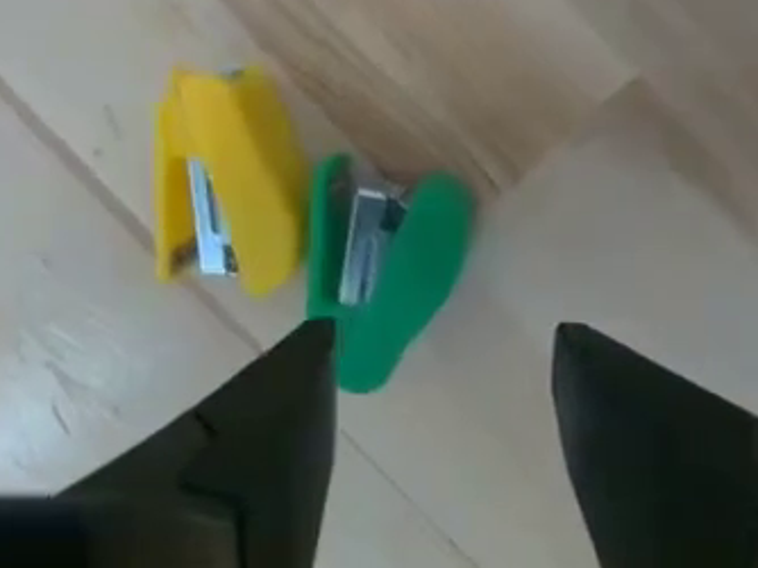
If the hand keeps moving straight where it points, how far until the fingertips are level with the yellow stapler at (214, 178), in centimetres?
About 1.0 centimetres.
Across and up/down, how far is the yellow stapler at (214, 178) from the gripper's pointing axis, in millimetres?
Left by 35 millimetres and up by 23 millimetres.
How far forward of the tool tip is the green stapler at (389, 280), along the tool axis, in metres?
About 0.009 metres.
